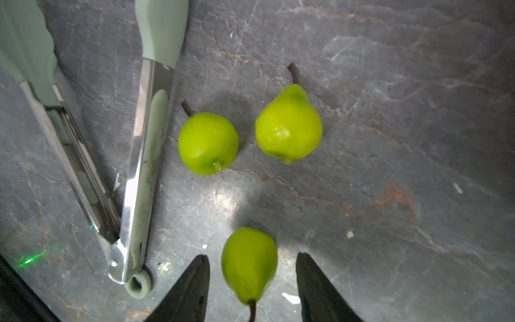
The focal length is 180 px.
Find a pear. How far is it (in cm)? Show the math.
Position in the image: (249, 253)
Edges: (221, 261), (269, 283)
Size in the image = √((269 - 221)² + (283 - 261)²) = 53 px
Real size ≈ 2.6 cm
Distance = focal length · real size / size in the image = 180 · 2.6 / 53 = 8.8 cm
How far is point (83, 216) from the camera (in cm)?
15.1
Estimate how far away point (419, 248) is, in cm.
9.4
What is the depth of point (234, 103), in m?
0.107
